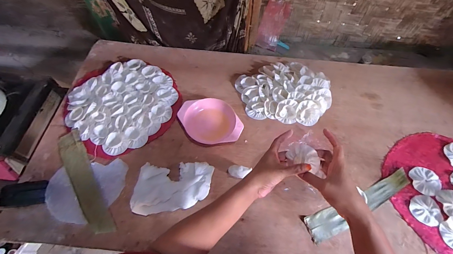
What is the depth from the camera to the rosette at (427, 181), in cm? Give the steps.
Opposite edges: (412, 183), (441, 184)
Physical size across the view ≈ 7.8 cm
Size in pixels = √((441 - 412)² + (184 - 183)²) = 29 px
Focal length ≈ 220 px
Distance = focal length · physical size / size in pixels = 220 · 7.8 / 29 = 59.2 cm
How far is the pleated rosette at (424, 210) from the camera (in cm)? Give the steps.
Opposite edges: (409, 210), (440, 210)
Physical size across the view ≈ 7.7 cm
Size in pixels = 440 - 409 = 31 px
Distance = focal length · physical size / size in pixels = 220 · 7.7 / 31 = 54.6 cm
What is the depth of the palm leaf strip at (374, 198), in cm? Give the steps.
Opposite edges: (308, 232), (409, 180)
Physical size across the view ≈ 28.4 cm
Size in pixels = √((409 - 308)² + (232 - 180)²) = 114 px
Distance = focal length · physical size / size in pixels = 220 · 28.4 / 114 = 54.8 cm
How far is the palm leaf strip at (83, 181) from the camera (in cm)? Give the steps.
Opposite edges: (65, 134), (105, 233)
Physical size across the view ≈ 27.4 cm
Size in pixels = √((105 - 65)² + (233 - 134)²) = 107 px
Distance = focal length · physical size / size in pixels = 220 · 27.4 / 107 = 56.3 cm
